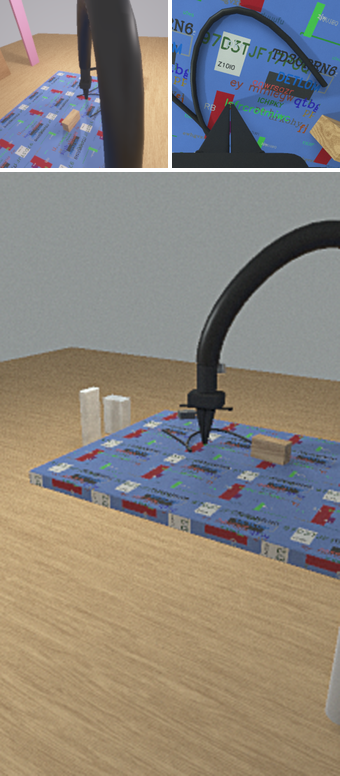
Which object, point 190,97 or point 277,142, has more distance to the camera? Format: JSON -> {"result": "point 277,142"}
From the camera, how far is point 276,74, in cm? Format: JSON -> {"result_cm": 15.9}
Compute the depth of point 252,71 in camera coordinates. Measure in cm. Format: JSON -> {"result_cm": 15.1}
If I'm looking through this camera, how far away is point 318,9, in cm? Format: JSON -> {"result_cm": 14.5}
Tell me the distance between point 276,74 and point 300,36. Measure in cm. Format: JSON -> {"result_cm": 4.7}
